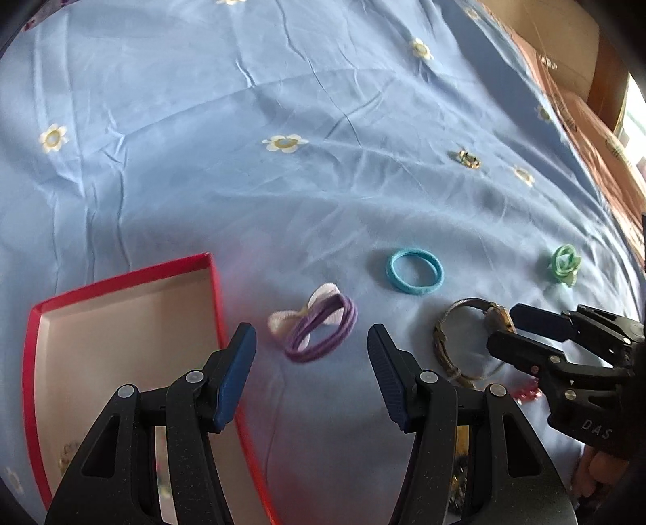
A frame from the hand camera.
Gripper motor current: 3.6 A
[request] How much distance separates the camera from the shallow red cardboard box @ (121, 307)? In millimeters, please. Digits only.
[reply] 152
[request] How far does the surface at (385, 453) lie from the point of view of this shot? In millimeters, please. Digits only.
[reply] 105
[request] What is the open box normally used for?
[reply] It is normally used for holding and storing items.
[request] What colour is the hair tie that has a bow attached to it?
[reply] Purple
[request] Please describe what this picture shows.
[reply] Black robotic grippers are positioned above a blue floral cloth on which hair ties, small accessories and an open box with a red rim are laid out.
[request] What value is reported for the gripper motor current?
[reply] The reported gripper motor current is 3.6 A.
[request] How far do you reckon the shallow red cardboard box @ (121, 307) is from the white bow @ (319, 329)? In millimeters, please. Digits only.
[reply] 154
